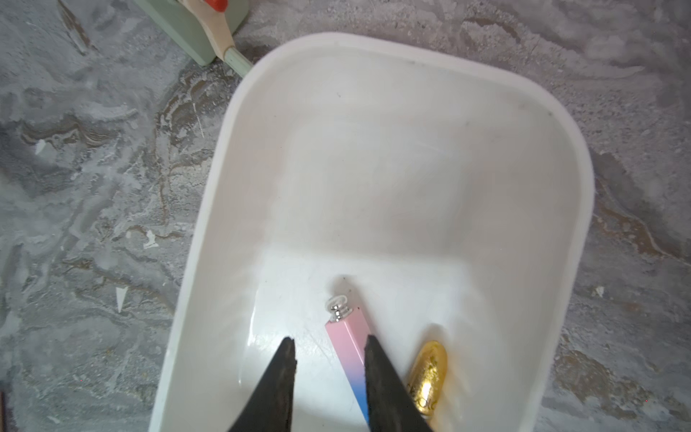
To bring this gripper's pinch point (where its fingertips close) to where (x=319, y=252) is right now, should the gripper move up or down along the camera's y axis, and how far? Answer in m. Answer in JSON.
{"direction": "up", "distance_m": 0.024}

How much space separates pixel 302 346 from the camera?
0.581ft

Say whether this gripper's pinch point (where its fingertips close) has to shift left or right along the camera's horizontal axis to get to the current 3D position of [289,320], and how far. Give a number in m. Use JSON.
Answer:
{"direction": "left", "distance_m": 0.033}

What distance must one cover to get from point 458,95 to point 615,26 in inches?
5.71

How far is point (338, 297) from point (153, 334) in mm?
150

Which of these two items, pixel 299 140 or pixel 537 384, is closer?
pixel 537 384

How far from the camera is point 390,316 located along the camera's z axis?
17.4 cm

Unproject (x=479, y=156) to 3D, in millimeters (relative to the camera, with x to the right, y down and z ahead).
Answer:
(102, -37, 169)

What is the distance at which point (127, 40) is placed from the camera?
0.630 ft

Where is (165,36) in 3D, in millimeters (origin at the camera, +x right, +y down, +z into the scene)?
(-131, -129, 189)

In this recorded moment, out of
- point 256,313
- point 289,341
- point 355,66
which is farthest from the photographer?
point 256,313

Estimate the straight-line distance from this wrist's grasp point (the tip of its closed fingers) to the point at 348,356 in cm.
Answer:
7.4

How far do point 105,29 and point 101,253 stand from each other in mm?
168

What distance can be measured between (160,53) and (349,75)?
0.537 feet

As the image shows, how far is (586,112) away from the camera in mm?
164

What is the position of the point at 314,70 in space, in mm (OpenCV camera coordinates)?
(-10, -68, 124)

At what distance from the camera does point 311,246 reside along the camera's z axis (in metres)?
0.18

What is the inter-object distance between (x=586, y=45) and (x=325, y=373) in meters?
0.28

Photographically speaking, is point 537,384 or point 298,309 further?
point 298,309

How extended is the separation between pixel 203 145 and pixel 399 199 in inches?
6.03

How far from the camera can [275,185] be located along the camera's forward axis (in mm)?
178

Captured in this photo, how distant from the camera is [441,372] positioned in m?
0.16

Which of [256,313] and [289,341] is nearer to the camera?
[289,341]

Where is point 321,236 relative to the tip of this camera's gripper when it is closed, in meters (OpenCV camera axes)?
(-0.009, -0.035, 0.080)

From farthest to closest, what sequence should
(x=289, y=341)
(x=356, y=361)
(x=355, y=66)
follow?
(x=356, y=361)
(x=355, y=66)
(x=289, y=341)

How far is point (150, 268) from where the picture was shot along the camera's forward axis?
191 millimetres

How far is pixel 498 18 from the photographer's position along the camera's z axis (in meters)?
0.17
